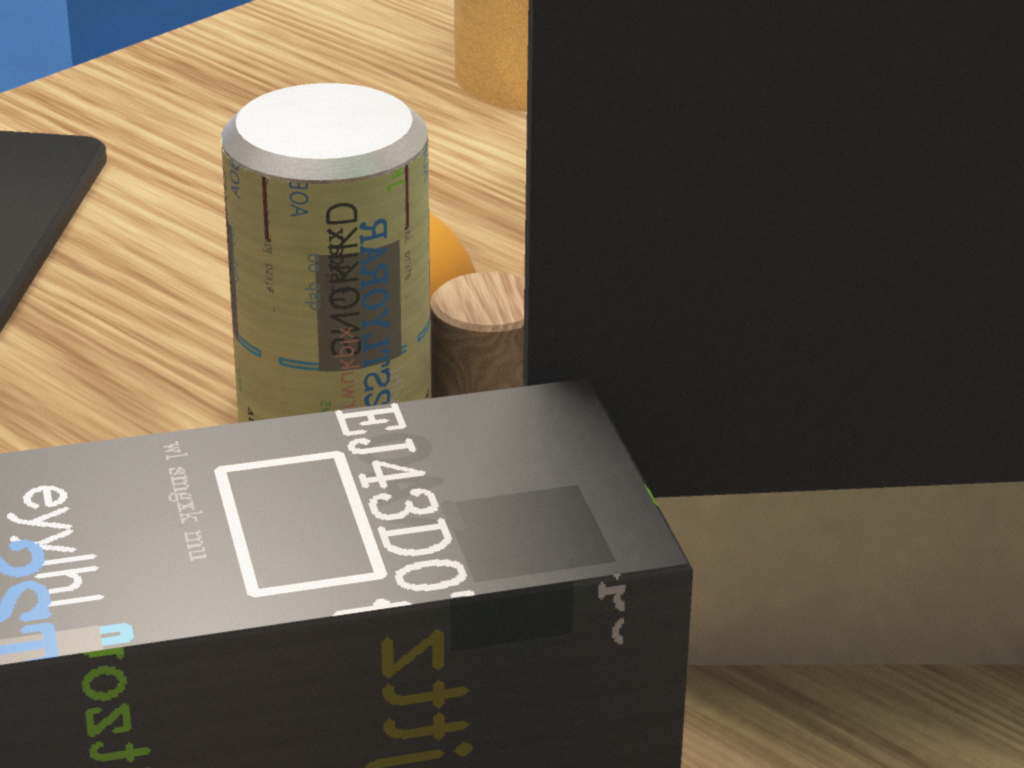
depth from camera for the can near [327, 251]
Roughly is fine. 0.59 m
Is the spot at [898, 227] in excess of 1 m from the lens? True or false? False
How far away does the spot at [586, 585] sit from the point where this was shot? Roughly is fine. 0.38 m
